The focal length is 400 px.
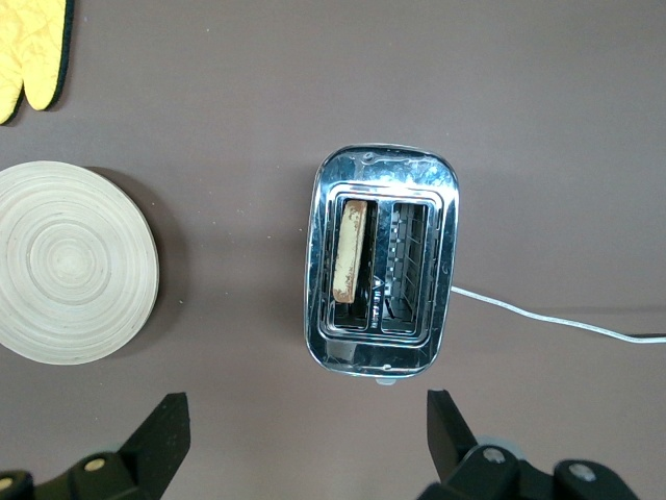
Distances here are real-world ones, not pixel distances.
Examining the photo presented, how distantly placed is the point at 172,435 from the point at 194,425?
58.1 centimetres

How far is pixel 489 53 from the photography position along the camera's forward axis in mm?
558

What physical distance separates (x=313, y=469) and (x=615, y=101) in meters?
0.711

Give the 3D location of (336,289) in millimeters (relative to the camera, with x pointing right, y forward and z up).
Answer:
(1, 427, -40)

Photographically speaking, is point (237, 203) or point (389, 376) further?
point (237, 203)

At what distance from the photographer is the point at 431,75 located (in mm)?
565

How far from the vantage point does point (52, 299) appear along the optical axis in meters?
0.616

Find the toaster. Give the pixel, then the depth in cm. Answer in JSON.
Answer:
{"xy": [381, 270], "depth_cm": 42.4}

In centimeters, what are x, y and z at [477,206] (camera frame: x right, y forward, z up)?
(20.6, 58.5, 6.5)

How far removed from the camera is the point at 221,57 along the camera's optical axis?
1.880ft

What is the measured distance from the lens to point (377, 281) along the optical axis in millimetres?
426

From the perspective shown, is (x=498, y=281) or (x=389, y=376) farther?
(x=498, y=281)

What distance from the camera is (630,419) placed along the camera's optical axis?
616 mm

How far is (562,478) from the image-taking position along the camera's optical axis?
95 millimetres

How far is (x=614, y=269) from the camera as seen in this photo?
58.8 centimetres

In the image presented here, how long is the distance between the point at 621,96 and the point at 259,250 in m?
0.561

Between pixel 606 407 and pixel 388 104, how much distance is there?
1.860 feet

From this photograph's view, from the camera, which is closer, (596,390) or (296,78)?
(296,78)
